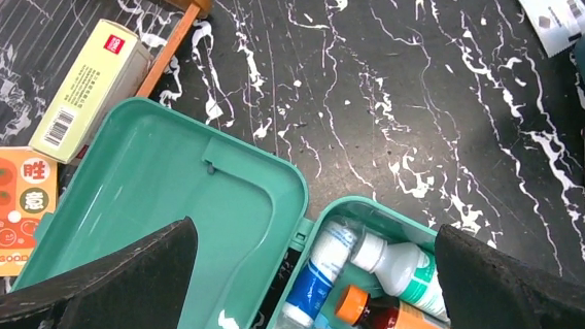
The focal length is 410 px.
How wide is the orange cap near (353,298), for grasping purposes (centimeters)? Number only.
2.0
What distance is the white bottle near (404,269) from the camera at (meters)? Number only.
0.311
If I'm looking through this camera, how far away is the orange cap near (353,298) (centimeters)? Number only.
31.4
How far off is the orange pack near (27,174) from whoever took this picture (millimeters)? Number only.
336
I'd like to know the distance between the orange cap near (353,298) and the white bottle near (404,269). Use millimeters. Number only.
45
